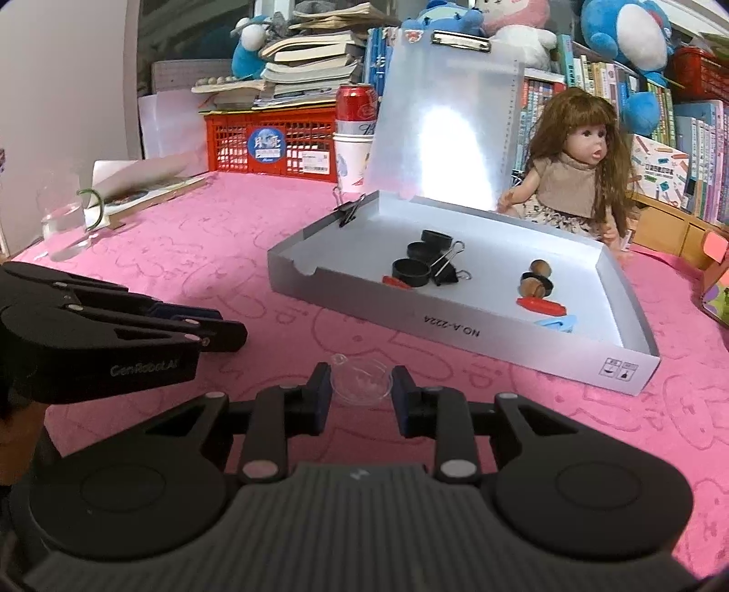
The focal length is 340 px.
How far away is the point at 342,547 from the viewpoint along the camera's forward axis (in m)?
0.038

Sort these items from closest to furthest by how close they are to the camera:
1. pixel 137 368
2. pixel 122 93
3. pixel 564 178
1. pixel 137 368
2. pixel 564 178
3. pixel 122 93

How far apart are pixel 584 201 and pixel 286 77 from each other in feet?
1.806

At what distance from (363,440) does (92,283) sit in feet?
0.563

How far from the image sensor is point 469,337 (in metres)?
0.209

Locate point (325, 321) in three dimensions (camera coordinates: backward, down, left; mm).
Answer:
(-240, 22, 24)

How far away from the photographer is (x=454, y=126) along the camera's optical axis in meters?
0.466

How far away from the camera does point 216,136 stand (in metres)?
0.687

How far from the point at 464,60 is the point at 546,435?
0.562 m

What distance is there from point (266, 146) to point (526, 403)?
69.4 cm

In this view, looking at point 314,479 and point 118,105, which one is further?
point 118,105

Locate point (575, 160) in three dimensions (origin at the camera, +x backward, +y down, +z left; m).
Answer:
(-0.373, -0.178, -0.295)

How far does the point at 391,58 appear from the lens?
472mm

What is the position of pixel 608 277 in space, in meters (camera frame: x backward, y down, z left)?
(-0.291, -0.013, -0.263)

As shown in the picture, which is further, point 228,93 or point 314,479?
point 228,93

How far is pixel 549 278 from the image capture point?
1.005 ft

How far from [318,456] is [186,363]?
76 millimetres

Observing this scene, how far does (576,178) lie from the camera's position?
38.2 cm

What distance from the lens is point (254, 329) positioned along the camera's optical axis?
0.229 metres

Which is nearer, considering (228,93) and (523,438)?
(523,438)

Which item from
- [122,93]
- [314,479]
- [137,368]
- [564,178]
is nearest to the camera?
[314,479]

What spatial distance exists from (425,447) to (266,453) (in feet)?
0.380

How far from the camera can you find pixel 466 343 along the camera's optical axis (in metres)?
0.212
